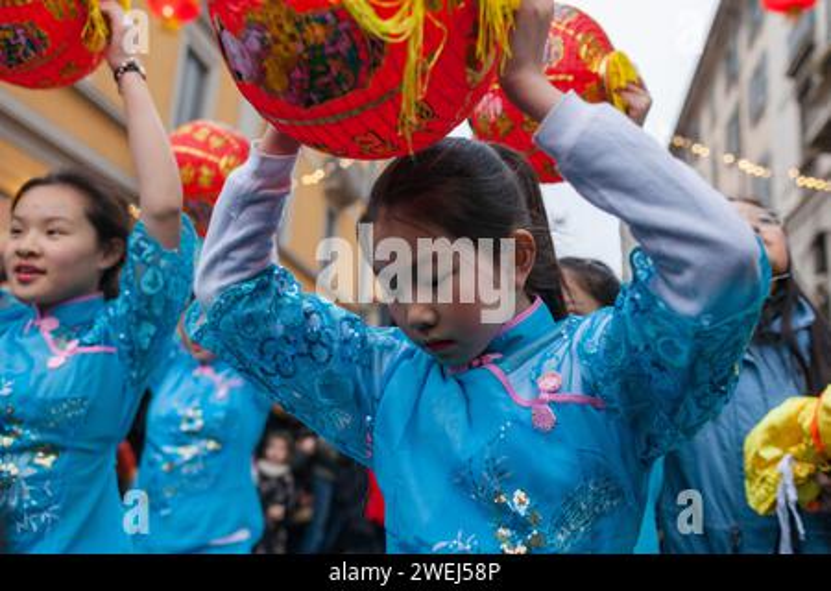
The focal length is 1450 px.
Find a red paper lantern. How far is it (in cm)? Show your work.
Pixel: (205, 165)
Edge pixels: (200, 235), (213, 122)
Size in the image = sqrt((213 - 200)**2 + (235 - 122)**2) = 114 px
Physical size ~ 30.0 cm
Distance from the camera = focal length * physical size / size in the image = 1450 * 30.0 / 114 = 381.6 cm
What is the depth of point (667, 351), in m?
2.11
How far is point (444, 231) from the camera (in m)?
2.29
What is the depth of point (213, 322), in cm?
245.5
